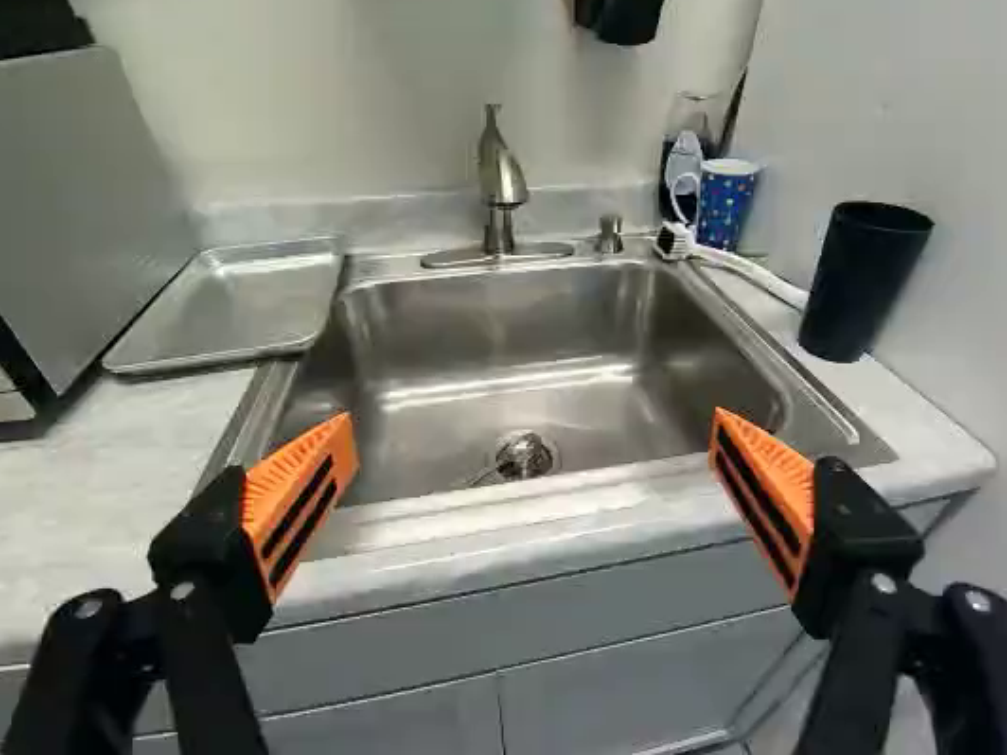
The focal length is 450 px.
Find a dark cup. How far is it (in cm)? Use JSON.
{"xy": [875, 243], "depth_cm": 44.6}
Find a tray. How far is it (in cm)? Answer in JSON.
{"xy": [248, 301], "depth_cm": 66.7}
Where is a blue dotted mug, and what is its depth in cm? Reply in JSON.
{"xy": [727, 178], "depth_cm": 69.1}
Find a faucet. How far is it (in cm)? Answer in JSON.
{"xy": [500, 176], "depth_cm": 51.0}
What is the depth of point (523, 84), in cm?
73.8
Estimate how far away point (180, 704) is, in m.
0.081
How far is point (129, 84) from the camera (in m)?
0.621
